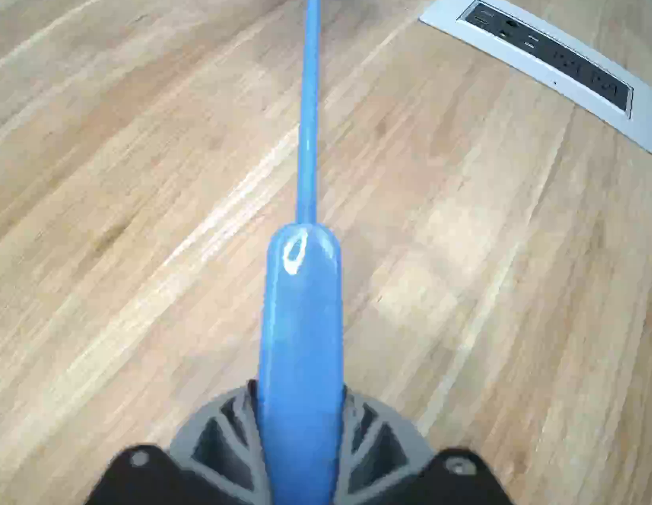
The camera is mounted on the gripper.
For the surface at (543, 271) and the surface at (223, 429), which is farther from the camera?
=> surface at (543, 271)
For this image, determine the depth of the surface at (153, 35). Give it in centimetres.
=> 30.7
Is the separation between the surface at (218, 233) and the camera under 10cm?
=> nope
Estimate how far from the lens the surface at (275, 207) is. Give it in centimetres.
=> 24.0
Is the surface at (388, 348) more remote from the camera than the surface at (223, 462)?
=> yep
